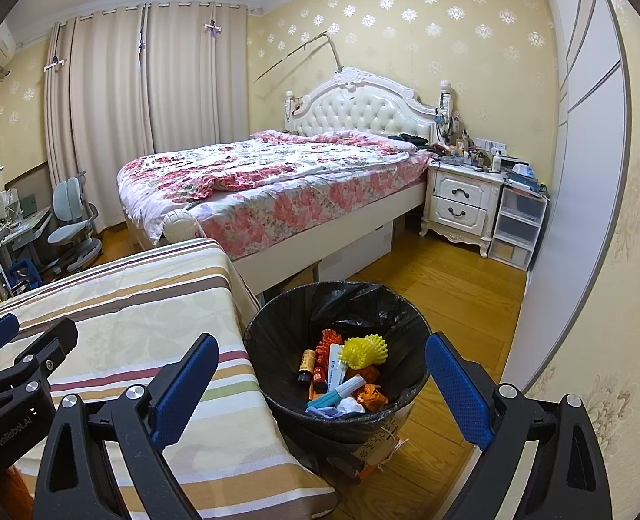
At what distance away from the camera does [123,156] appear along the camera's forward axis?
6.773 ft

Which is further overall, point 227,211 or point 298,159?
point 298,159

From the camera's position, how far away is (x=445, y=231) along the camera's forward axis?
1.740 metres

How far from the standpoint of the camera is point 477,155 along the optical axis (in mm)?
1580

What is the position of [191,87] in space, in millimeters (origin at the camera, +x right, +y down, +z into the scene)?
(-1448, -1937, 2304)

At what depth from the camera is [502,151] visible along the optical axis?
1556 mm

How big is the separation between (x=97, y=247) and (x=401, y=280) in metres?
2.480

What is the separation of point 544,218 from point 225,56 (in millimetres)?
3568

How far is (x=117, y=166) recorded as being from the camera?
205.4cm

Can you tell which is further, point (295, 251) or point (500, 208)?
point (500, 208)

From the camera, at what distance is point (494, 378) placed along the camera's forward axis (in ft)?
2.660

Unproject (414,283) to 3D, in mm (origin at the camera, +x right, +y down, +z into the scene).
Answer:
(513, 129, 1396)

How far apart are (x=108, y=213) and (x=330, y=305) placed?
9.488 ft

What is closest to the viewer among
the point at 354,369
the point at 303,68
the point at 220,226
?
the point at 354,369

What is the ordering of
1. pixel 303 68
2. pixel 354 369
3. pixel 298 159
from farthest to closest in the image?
1. pixel 303 68
2. pixel 298 159
3. pixel 354 369

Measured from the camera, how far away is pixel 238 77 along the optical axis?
8.699ft

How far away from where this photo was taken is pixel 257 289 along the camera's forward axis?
96.7cm

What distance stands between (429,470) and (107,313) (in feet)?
2.884

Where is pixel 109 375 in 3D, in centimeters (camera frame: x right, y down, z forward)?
(-22.9, 12.4, 20.3)

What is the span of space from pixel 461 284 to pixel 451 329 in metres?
0.394

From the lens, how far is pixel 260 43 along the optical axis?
2.656 m

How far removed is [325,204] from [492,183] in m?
1.120

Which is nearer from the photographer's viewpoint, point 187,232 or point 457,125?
point 187,232
